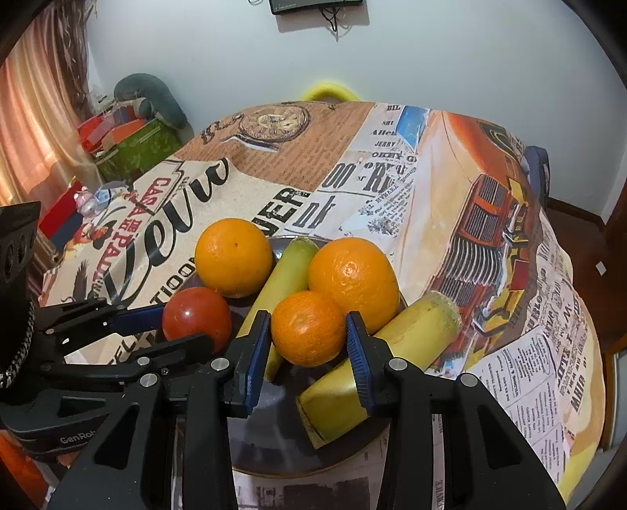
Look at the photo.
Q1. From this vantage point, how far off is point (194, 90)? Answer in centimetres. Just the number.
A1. 104.0

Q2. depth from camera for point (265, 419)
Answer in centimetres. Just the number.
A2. 13.4

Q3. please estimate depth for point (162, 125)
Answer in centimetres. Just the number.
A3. 113.5

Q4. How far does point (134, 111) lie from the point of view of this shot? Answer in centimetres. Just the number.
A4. 96.0

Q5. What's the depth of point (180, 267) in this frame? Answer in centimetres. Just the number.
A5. 23.8

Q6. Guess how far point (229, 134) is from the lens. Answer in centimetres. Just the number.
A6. 37.5

